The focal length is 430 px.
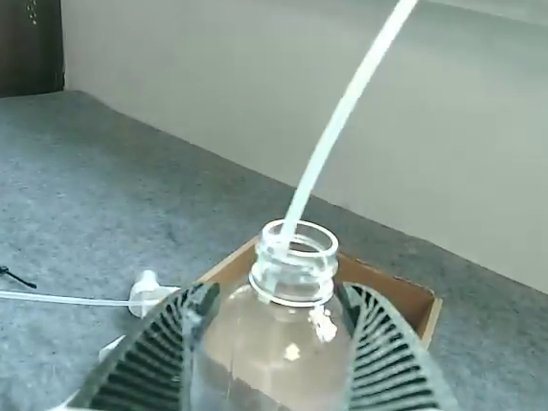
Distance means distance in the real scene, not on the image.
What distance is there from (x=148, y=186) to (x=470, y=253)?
36.4 cm

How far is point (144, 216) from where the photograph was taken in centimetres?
44.0

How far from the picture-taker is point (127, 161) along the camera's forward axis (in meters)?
0.540

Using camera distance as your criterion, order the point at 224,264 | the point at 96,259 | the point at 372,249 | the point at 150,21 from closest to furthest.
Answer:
the point at 224,264 < the point at 96,259 < the point at 372,249 < the point at 150,21

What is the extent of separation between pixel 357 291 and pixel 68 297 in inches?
11.07

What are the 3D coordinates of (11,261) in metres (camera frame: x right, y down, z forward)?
(-0.208, 0.044, 0.353)

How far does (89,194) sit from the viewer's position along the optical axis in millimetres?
462

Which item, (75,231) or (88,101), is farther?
(88,101)

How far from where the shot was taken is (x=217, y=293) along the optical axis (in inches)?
4.63

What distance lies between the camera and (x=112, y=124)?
0.634 m

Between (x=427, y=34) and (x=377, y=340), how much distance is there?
1.310 feet

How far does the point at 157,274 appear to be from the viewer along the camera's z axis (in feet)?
1.197

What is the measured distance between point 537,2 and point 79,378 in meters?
0.429

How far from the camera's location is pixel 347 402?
0.082 m

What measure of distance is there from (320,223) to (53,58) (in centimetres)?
52.3

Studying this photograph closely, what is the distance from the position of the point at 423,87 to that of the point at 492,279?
210mm

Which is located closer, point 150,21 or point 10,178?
point 10,178

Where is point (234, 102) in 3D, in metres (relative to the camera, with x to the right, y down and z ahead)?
(-0.052, -0.135, 0.567)

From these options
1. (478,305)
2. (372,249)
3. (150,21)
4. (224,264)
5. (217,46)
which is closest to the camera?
(224,264)

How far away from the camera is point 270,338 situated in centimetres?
10.1

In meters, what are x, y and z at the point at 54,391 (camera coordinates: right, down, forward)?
(-0.129, 0.109, 0.260)

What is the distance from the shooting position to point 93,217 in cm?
42.3

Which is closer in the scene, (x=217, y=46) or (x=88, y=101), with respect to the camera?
(x=217, y=46)
